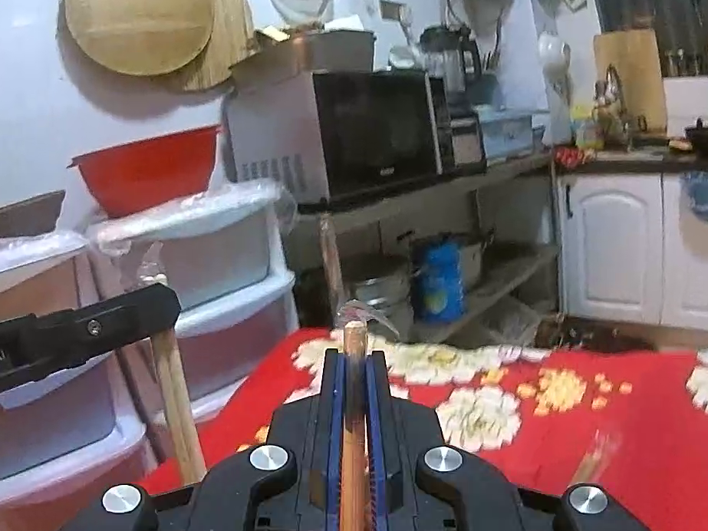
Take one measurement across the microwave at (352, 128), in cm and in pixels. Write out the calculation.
Real span ≈ 27.5 cm
Endpoints: (341, 71), (367, 200)
Span in the image = √((367 - 341)² + (200 - 71)²) = 132 px
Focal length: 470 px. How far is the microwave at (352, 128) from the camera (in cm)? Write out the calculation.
Distance from the camera = focal length · real span / span in the image = 470 · 27.5 / 132 = 97.9 cm
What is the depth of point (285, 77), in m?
0.921
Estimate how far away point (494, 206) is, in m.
1.895
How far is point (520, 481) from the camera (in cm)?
40.2
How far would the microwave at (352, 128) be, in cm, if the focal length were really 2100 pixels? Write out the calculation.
Distance from the camera = focal length · real span / span in the image = 2100 · 27.5 / 132 = 437.5 cm
